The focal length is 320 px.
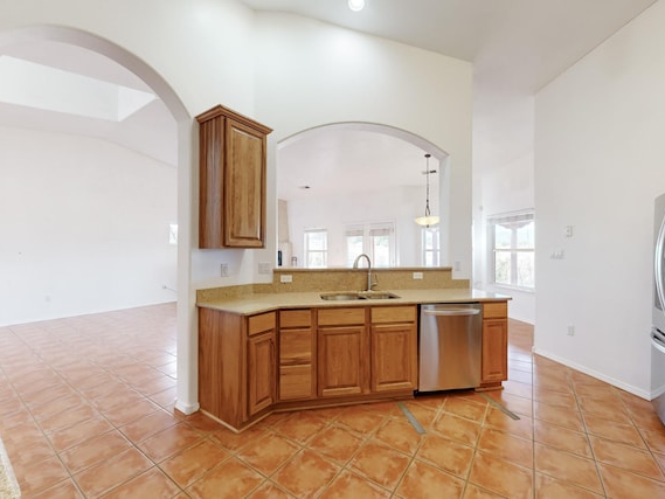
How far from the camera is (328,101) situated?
3.06 metres

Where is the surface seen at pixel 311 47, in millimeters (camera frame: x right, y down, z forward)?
(-205, -1939, 3040)

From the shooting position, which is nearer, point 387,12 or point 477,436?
point 477,436

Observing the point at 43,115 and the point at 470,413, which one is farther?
the point at 43,115

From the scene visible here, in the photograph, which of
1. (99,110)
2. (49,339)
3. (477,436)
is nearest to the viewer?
(477,436)

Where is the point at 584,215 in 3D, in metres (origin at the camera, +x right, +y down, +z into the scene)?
(2.54, -0.34, 3.28)

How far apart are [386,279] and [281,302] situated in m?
1.19

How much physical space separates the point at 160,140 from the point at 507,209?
6.48 metres

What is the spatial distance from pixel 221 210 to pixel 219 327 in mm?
840

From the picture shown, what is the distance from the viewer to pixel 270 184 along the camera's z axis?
9.38 ft

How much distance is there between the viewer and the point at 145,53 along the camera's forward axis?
2.14 metres

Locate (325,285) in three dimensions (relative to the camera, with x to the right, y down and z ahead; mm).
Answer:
(-70, 348, 3042)

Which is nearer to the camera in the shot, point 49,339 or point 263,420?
point 263,420

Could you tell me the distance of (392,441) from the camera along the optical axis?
2070 millimetres

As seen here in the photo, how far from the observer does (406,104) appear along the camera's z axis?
3312 mm

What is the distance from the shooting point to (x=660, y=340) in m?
2.25

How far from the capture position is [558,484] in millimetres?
1711

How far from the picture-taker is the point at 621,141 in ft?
9.65

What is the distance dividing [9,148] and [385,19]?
235 inches

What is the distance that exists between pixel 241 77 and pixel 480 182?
5.83 meters

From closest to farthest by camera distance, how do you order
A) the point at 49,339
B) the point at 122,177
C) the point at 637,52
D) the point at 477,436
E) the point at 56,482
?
the point at 56,482 < the point at 477,436 < the point at 637,52 < the point at 49,339 < the point at 122,177

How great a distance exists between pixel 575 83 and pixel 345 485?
13.9 feet

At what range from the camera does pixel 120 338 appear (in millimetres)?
4247
